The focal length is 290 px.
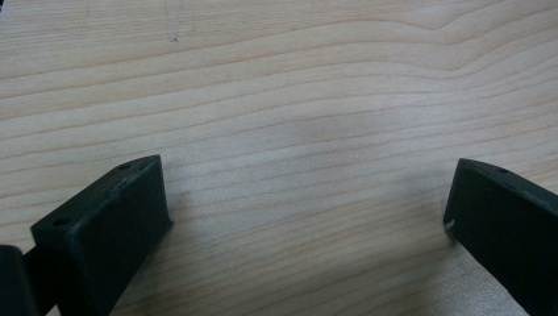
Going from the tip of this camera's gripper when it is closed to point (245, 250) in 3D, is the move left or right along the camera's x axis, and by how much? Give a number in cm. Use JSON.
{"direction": "left", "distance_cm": 2.0}

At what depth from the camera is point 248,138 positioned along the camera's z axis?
108 mm

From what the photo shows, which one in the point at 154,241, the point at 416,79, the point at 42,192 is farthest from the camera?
the point at 416,79

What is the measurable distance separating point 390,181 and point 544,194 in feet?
0.144

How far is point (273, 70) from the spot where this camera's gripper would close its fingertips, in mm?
47

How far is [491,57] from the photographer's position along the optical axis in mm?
126

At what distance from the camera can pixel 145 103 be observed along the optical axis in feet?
0.375

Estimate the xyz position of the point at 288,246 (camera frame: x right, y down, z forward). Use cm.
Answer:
(0.3, 2.8, 9.1)

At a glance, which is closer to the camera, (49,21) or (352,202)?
(352,202)

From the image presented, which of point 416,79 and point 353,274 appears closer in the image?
point 353,274

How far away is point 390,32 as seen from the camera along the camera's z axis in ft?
0.433

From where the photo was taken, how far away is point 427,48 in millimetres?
128

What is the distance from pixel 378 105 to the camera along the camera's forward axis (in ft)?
0.375

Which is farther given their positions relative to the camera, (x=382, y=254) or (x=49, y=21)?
(x=49, y=21)

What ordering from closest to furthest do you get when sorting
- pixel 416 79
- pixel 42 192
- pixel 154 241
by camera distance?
pixel 154 241
pixel 42 192
pixel 416 79

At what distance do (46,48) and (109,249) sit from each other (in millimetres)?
117

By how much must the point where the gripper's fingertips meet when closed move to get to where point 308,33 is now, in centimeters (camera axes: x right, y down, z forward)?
(0.4, -6.5, 1.8)

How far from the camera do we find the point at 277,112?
11.3cm

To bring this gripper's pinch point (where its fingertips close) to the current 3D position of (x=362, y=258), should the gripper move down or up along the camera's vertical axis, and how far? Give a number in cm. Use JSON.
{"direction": "down", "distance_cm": 2.4}

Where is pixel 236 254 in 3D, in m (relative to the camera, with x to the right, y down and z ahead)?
(-0.014, 0.030, 0.090)

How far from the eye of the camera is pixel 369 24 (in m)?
0.134

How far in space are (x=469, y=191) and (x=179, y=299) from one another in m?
0.087

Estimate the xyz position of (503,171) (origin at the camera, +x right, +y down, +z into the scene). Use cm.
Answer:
(5.7, 0.3, 7.2)

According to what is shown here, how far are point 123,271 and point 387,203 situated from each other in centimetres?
8.0

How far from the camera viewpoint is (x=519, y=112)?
0.114 meters

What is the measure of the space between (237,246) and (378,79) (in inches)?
3.44

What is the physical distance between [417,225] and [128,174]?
89mm
